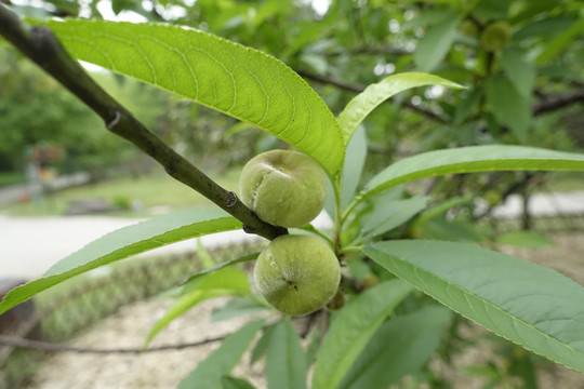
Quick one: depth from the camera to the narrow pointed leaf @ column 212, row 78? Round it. Looks like 0.14 meters.
